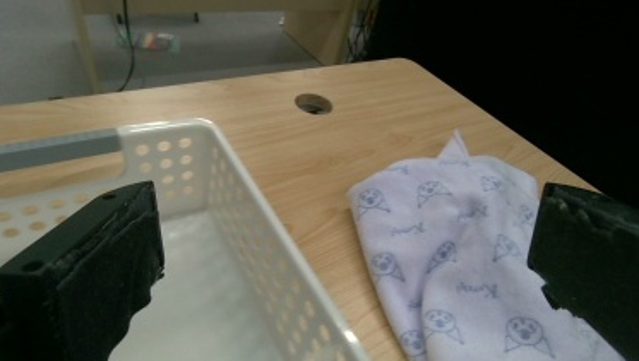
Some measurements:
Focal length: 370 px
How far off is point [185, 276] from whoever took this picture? 266 mm.
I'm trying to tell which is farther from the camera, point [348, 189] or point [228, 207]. Point [348, 189].
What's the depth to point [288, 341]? 226 mm.
